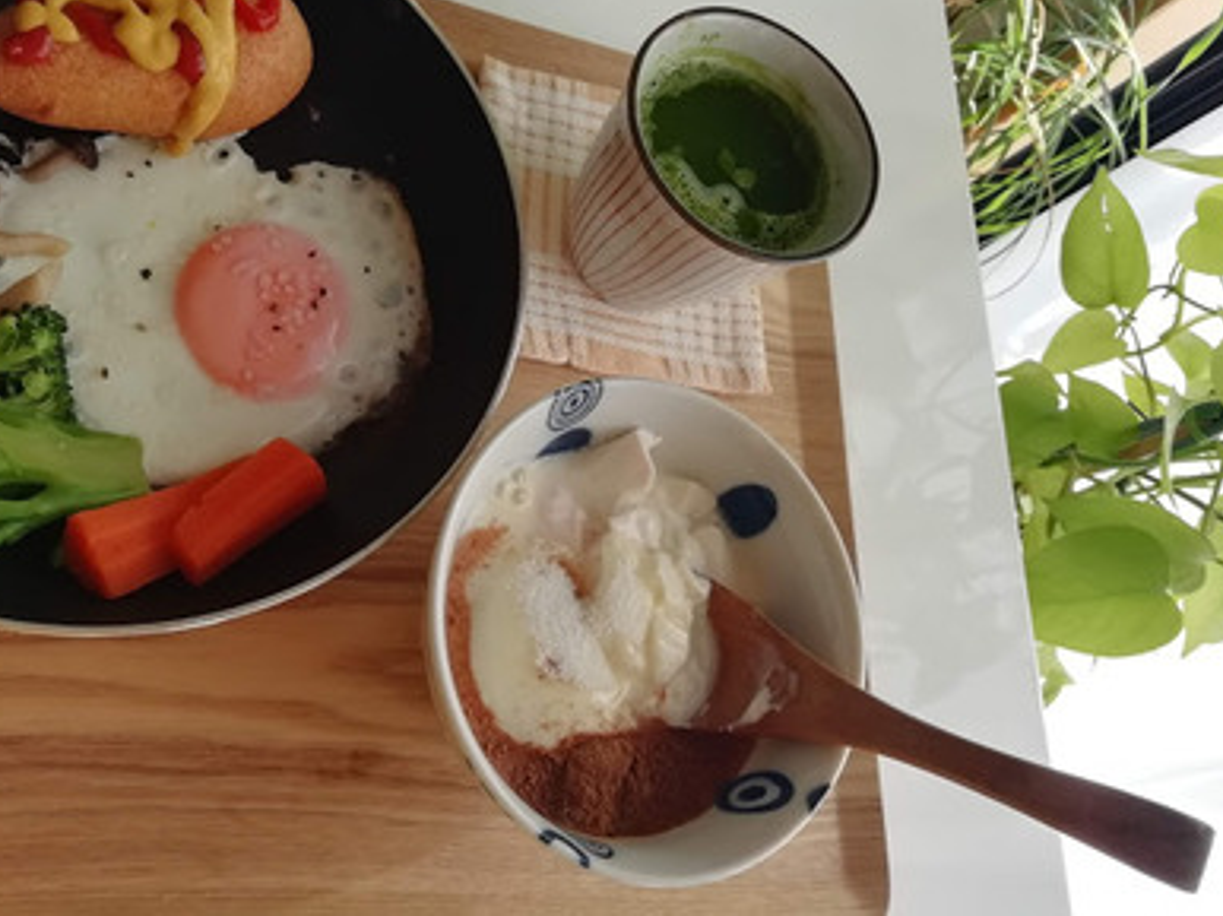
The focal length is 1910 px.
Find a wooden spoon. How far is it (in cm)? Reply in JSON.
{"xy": [929, 749], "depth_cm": 44.9}
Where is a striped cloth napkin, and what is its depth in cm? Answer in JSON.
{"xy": [552, 280], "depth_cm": 54.7}
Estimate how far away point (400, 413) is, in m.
0.51
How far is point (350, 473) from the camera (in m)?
0.50
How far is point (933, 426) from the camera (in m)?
0.61
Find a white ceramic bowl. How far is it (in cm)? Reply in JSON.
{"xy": [781, 591], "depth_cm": 49.0}
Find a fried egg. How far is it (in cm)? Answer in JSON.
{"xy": [223, 296], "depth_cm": 50.5}
